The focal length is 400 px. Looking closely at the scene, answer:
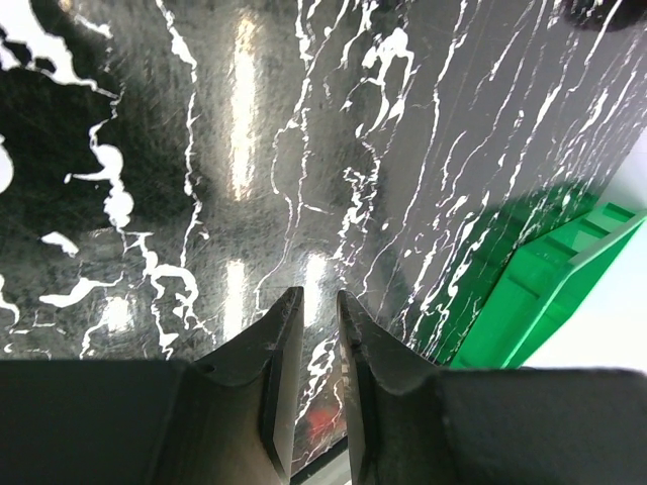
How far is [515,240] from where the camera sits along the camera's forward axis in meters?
0.437

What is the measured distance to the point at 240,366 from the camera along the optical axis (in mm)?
75

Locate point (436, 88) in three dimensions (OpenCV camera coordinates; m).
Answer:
(0.056, -0.079, 0.196)

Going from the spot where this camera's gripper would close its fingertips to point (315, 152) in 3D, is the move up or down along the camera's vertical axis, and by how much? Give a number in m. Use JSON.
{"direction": "up", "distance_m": 0.059}

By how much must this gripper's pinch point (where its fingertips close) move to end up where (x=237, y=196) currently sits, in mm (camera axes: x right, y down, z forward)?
(-32, -39, 4)

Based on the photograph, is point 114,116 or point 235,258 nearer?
point 114,116

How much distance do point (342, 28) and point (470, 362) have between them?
49.8 centimetres

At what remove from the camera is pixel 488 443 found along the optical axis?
3.0 centimetres

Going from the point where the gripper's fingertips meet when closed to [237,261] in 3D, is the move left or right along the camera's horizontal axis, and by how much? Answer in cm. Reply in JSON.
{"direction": "left", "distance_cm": 3.7}

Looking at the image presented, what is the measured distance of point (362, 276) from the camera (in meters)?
0.254

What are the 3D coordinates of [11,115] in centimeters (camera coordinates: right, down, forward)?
(-7.6, -3.2, 9.5)

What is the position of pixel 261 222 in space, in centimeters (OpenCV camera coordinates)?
(-2.7, -1.0, 17.0)

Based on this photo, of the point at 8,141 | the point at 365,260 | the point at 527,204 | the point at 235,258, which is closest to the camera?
the point at 8,141

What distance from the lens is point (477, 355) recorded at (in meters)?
0.523

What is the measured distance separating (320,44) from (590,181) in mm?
520

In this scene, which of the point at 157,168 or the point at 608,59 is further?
the point at 608,59

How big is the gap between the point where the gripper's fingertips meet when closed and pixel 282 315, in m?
0.040

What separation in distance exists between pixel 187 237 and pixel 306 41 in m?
0.083

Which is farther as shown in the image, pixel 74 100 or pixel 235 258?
pixel 235 258

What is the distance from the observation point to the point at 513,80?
0.790 feet

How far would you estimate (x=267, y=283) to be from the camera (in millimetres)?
195

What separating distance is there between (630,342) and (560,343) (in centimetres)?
12.1

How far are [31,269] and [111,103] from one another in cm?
5.6

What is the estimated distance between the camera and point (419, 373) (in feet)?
0.243

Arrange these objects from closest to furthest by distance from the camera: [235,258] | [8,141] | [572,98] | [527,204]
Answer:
[8,141] → [235,258] → [572,98] → [527,204]

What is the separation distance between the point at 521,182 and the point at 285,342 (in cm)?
32.3

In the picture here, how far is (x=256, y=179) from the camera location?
155 mm
